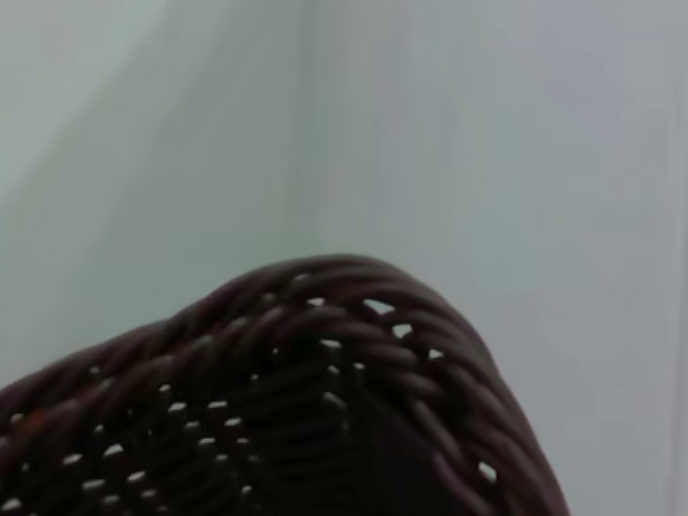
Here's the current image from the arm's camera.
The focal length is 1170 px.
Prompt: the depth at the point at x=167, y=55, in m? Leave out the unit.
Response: 1.285

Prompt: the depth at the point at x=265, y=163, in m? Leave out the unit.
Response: 1.341

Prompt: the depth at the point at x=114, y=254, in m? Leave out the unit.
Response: 1.223

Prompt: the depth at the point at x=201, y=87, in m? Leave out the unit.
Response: 1.307

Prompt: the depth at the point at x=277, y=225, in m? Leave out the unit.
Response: 1.341

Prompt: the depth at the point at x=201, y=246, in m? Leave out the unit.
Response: 1.280

